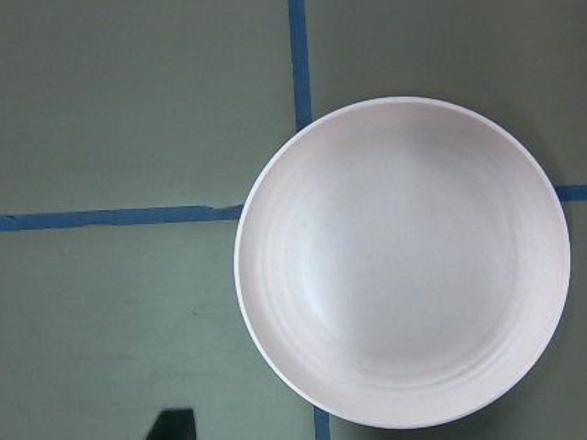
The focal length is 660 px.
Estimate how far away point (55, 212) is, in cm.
41.6
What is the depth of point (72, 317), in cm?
42.9
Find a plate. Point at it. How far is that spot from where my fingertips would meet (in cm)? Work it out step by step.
Where the fingertips would meet: at (392, 428), depth ≈ 15.9 cm
Plate: at (404, 244), depth ≈ 40.9 cm
Ahead = object depth − fingertip depth = 40.9 − 15.9 = 25.0 cm
Right of the fingertips ≈ 2.6 cm
Down from the fingertips ≈ -5.4 cm
Distance = √(ahead² + right² + down²) = √(25.0² + 2.6² + (-5.4)²) = 25.7 cm
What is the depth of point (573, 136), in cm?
39.8
